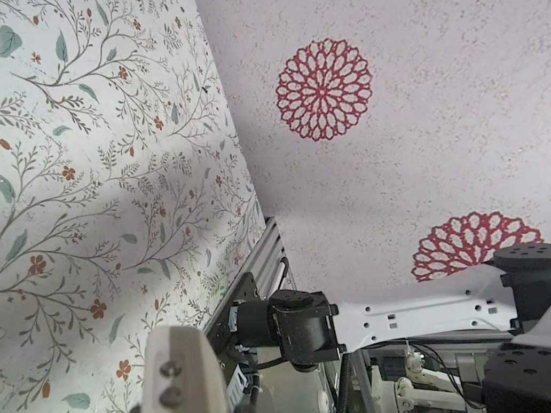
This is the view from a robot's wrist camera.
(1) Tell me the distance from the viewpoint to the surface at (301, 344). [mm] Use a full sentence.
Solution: The z-distance from the camera to the surface at (301, 344) is 469 millimetres.
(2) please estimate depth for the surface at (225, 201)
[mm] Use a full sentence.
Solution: The surface at (225, 201) lies at roughly 606 millimetres from the camera.
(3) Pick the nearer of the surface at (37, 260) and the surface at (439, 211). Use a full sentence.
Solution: Looking at the surface at (37, 260) and the surface at (439, 211), what sits nearer the lens is the surface at (37, 260).
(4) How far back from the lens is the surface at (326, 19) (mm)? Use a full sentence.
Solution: From where the picture was taken, the surface at (326, 19) is about 684 millimetres away.
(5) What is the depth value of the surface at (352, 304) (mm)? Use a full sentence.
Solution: The estimated depth of the surface at (352, 304) from the camera is 474 millimetres.
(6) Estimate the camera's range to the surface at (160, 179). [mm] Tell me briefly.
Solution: The surface at (160, 179) sits 442 millimetres from the camera.
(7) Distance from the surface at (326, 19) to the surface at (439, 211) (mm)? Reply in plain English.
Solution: Straight-line distance, the surface at (439, 211) to the surface at (326, 19): 386 millimetres.
